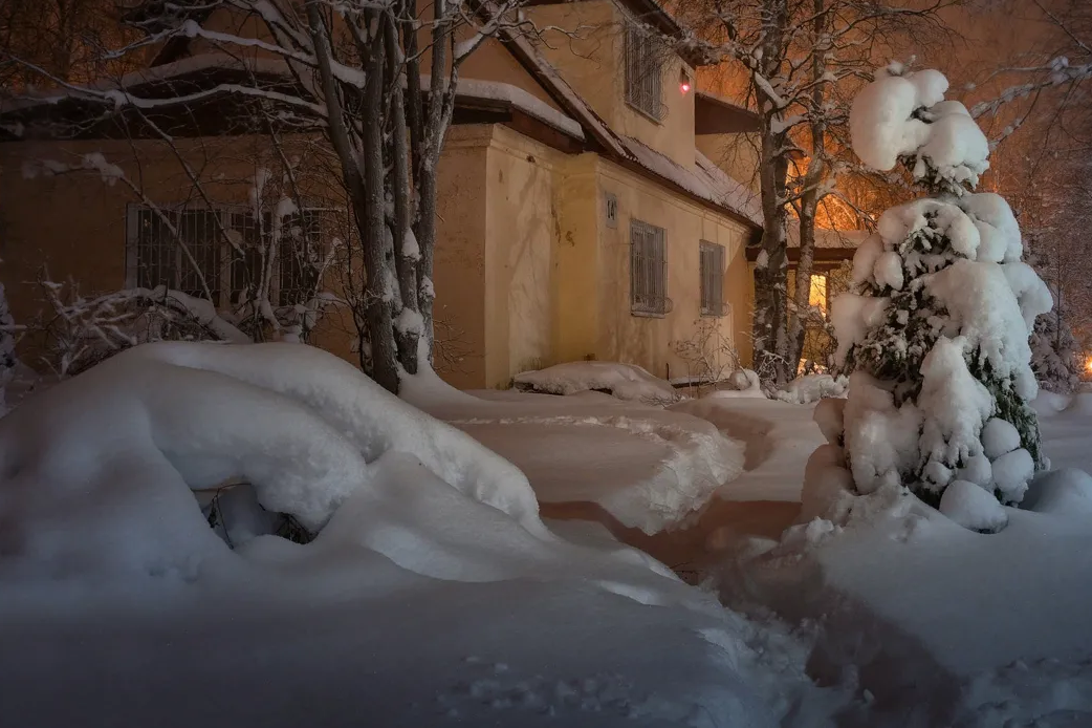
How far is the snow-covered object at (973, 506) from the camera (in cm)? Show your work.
Opposite edges: (943, 491), (1006, 525)
True span ≈ 36.0 cm
Span in the image = √((1006 - 943)² + (525 - 491)²) = 72 px
Focal length ≈ 960 px
Distance from the camera = focal length × true span / span in the image = 960 × 36.0 / 72 = 480.0 cm
